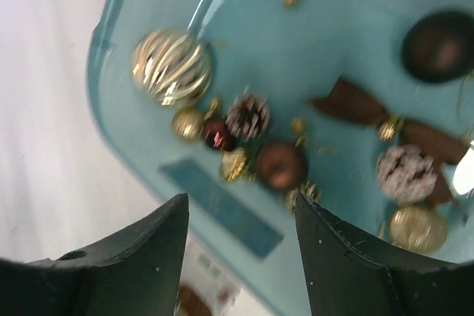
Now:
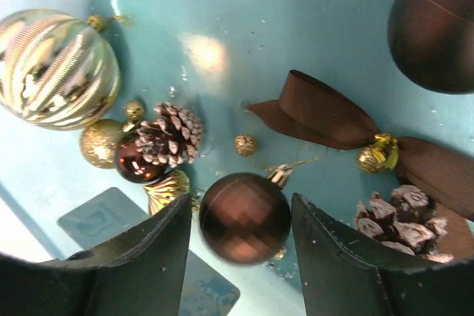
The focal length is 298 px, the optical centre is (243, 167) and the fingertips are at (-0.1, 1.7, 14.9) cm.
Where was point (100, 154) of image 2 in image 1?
[186, 131]
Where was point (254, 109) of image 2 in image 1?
[309, 103]
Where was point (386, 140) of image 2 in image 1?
[395, 119]
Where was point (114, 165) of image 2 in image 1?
[196, 139]
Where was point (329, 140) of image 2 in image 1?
[358, 121]
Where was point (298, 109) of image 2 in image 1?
[340, 101]
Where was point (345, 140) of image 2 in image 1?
[369, 120]
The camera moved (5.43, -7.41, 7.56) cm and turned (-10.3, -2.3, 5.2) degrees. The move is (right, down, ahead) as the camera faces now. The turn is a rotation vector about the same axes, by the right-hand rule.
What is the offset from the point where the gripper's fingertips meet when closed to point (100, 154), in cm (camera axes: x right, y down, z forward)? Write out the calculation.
Same point in image 1: (186, 131)
Lens distortion: small
With the camera's turn undone = (186, 131) rotated by (10.3, 2.3, -5.2) degrees = (191, 80)
Shift in x = 191 − 100 = 91 px
Pixels from centre = 191 − 243 = -52 px
Depth = (focal length × move right − pixels from centre × move ahead) / shift = (298 × 5.43 − (-52) × 7.56) / 91 = (1618.14 − (-393.12)) / 91 = 2011.26 / 91 = 22.1 cm
Right of the camera = (x − centre x) × depth / focal length = (100 − 243) × 22.1 / 298 = -10.6 cm
Down from the camera = (y − centre y) × depth / focal length = (154 − 167) × 22.1 / 298 = -1.0 cm
From the fingertips = (right, down, depth) − fingertips = (-10.6, -1.0, 22.1) − (-0.1, 1.7, 14.9) = (-10.5, -2.7, 7.2) cm
Between the fingers? no
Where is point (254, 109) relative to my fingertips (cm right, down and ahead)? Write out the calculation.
Same point in image 1: (309, 103)
Lens distortion: small
With the camera's turn undone = (309, 103) rotated by (10.3, 2.3, -5.2) degrees = (317, 36)
Shift in y = 36 − 109 = -73 px
Pixels from centre = 36 − 167 = -131 px
Depth = (focal length × move down − pixels from centre × move ahead) / shift = (298 × (-7.41) − (-131) × 7.56) / (-73) = (-2208.18 − (-990.36)) / (-73) = -1217.82 / (-73) = 16.7 cm
Right of the camera = (x − centre x) × depth / focal length = (254 − 243) × 16.7 / 298 = 0.6 cm
Down from the camera = (y − centre y) × depth / focal length = (109 − 167) × 16.7 / 298 = -3.3 cm
From the fingertips = (right, down, depth) − fingertips = (0.6, -3.3, 16.7) − (-0.1, 1.7, 14.9) = (0.7, -5.0, 1.8) cm
Between the fingers? no
